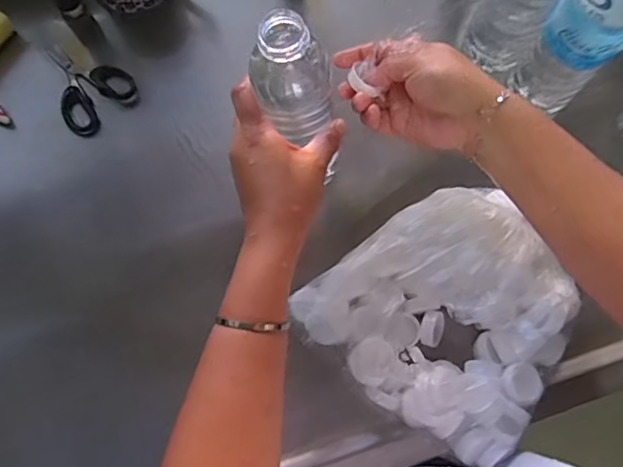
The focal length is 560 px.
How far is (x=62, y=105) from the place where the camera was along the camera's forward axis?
0.566 metres

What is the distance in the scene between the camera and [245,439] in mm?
355

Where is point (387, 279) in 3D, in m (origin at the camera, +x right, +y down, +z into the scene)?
(0.068, 0.041, 0.506)

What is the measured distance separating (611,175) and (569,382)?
0.213 metres

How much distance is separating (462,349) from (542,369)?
71 millimetres

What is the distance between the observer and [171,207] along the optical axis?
0.545 m

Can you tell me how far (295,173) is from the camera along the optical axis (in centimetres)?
41.0

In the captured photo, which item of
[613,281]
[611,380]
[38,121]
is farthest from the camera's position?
[38,121]

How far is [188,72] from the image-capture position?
610 mm

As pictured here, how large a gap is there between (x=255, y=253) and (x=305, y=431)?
0.209m

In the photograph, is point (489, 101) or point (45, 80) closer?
point (489, 101)

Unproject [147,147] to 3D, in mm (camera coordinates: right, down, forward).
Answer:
(-164, -86, 558)

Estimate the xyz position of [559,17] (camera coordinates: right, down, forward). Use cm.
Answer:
(19.9, -17.4, 46.6)

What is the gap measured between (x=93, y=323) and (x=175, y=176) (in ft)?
0.519

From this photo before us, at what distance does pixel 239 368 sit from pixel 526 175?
0.240 m

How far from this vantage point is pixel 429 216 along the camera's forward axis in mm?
505

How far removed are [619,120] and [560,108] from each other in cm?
5.5

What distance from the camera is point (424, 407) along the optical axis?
0.462 m

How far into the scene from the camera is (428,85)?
42.8cm

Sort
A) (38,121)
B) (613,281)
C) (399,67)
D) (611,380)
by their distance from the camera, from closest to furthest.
(613,281) → (399,67) → (611,380) → (38,121)

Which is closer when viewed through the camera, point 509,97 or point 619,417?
point 509,97

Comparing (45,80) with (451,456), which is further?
(45,80)

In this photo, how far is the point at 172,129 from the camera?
1.850ft
